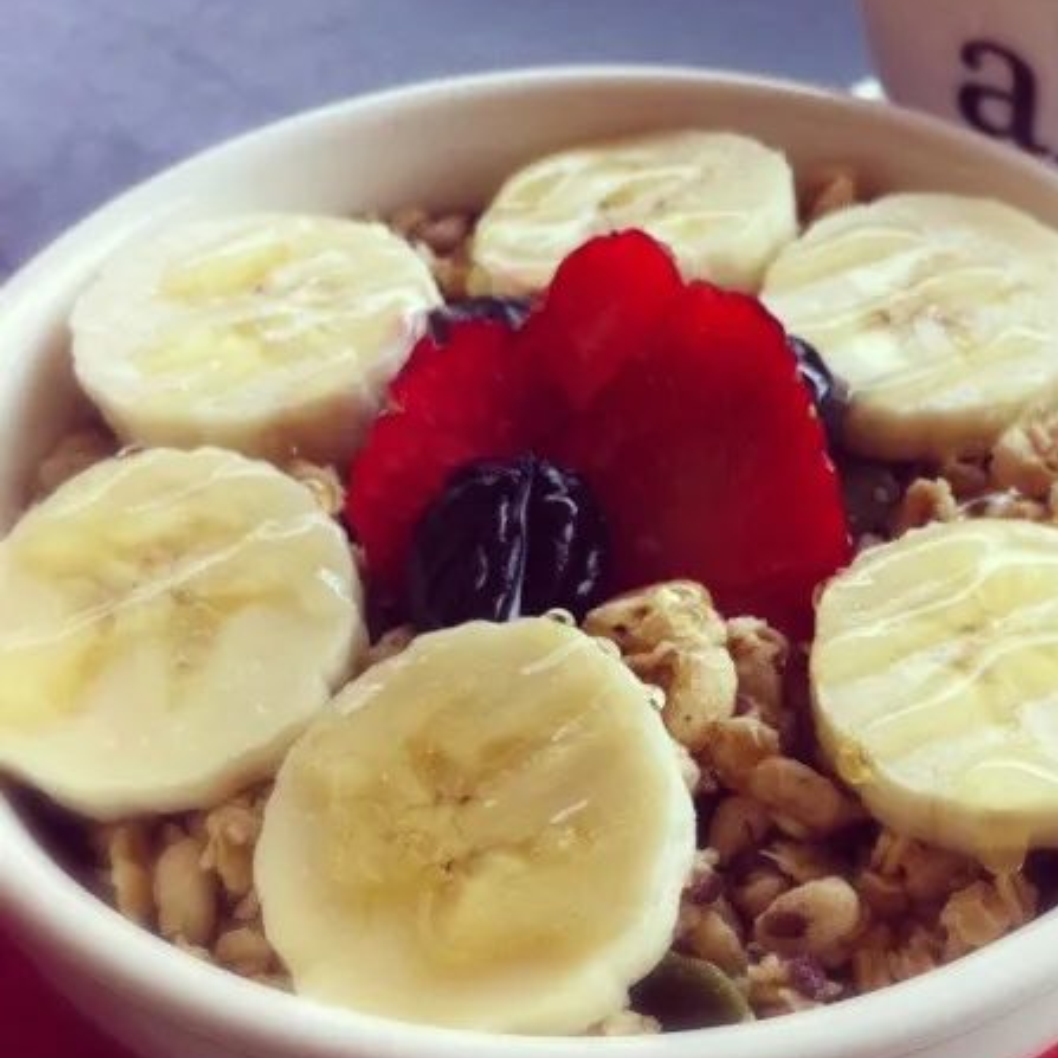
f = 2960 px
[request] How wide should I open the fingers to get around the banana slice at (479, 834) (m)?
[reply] Probably around 0.033 m.
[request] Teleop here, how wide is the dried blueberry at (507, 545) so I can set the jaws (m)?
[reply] 0.016 m or so.
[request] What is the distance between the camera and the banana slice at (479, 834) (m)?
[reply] About 0.219 m.
